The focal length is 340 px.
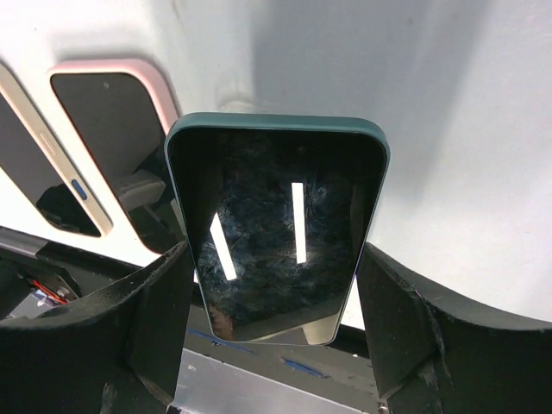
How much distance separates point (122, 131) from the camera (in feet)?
0.62

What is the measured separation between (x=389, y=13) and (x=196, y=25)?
8.0cm

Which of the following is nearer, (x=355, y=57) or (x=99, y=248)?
(x=355, y=57)

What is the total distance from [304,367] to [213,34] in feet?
1.02

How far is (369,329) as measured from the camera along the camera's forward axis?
12.6cm

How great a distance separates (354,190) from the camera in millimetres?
115

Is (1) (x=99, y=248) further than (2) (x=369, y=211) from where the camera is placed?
Yes

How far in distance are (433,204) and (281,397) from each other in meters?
0.37

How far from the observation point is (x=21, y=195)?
0.952 ft

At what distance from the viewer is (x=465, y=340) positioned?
62 millimetres

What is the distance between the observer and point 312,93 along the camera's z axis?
0.479 feet

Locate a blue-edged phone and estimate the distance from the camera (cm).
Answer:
(276, 198), 12.0 cm

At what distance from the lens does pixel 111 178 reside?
0.23 meters

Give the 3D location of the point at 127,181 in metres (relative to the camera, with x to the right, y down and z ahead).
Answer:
(-0.100, -0.018, 0.220)

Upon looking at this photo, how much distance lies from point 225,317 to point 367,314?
0.258 ft

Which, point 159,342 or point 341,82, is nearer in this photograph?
point 159,342

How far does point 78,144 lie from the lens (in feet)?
0.75

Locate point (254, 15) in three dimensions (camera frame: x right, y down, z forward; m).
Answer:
(-0.010, -0.077, 0.133)
